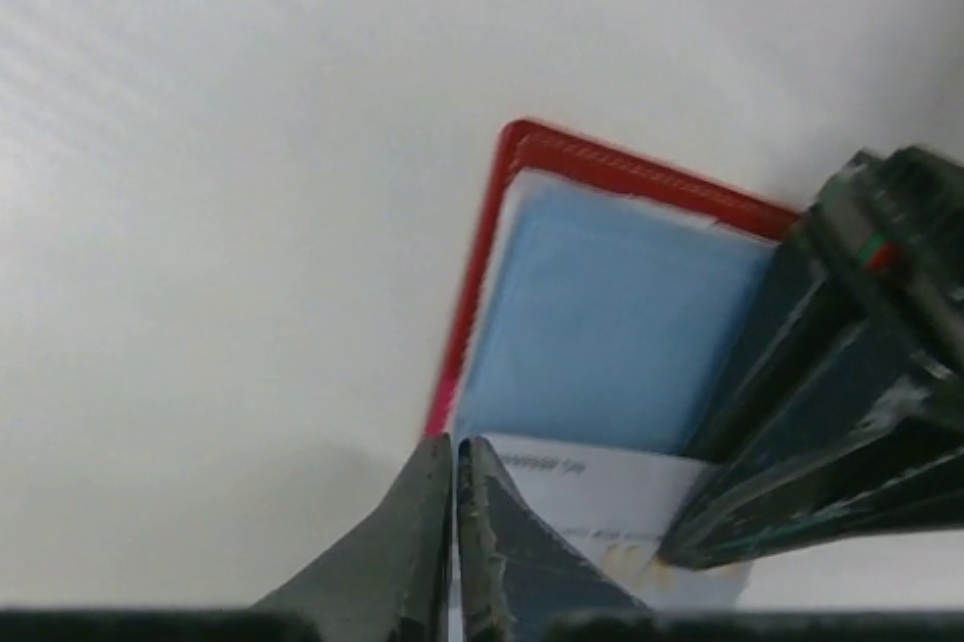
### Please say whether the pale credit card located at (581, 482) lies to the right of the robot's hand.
Yes.

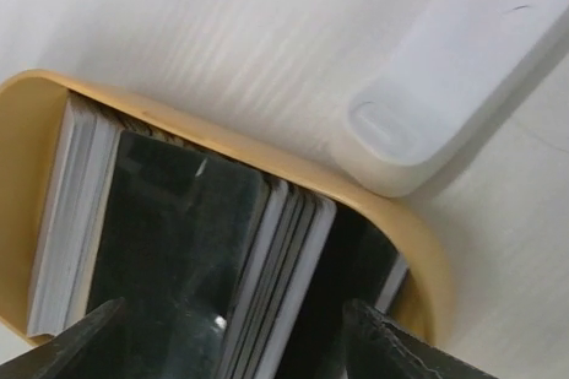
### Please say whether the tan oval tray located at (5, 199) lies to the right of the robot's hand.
No.

